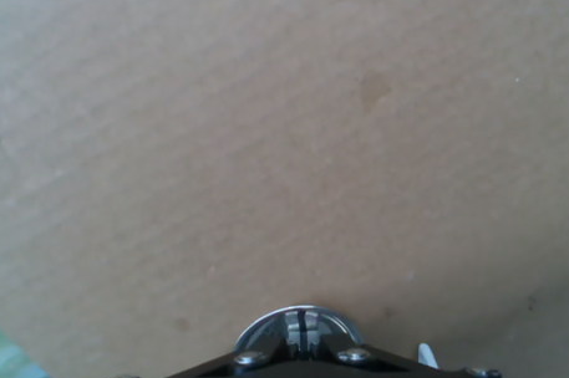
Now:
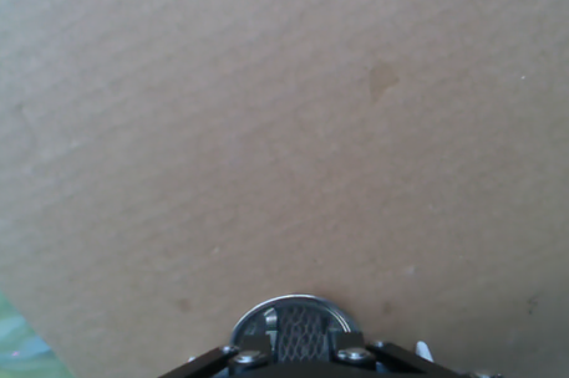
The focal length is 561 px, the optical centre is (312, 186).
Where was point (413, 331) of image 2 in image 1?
[415, 333]
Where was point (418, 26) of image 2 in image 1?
[409, 34]
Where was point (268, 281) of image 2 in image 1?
[266, 296]
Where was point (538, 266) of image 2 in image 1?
[537, 264]
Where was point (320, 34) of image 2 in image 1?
[308, 47]
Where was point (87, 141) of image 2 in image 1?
[71, 169]
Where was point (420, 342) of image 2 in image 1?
[422, 344]
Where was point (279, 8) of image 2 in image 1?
[264, 23]
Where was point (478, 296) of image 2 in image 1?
[478, 297]
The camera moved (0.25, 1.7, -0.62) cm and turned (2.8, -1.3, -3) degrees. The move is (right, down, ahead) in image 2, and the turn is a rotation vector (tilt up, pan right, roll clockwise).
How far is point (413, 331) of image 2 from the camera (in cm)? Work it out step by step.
Same point in image 1: (415, 333)
Lens distortion: small
Corrected for the turn = (415, 333) rotated by (-2.8, 1.3, 3) degrees = (421, 369)
Shift in y = 369 − 331 = 38 px
Pixels from centre = 369 − 186 = 183 px
Depth = (focal length × move down − pixels from centre × move ahead) / shift = (561 × 1.7 − 183 × (-0.62)) / 38 = (953.7 − (-113.46)) / 38 = 1067.16 / 38 = 28.1 cm
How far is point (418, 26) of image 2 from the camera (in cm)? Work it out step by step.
Same point in image 1: (409, 34)
Lens distortion: small
Corrected for the turn = (409, 34) rotated by (-2.8, 1.3, 3) degrees = (428, 68)
Shift in y = 68 − 26 = 42 px
Pixels from centre = 68 − 186 = -118 px
Depth = (focal length × move down − pixels from centre × move ahead) / shift = (561 × 1.7 − (-118) × (-0.62)) / 42 = (953.7 − 73.16) / 42 = 880.54 / 42 = 21.0 cm
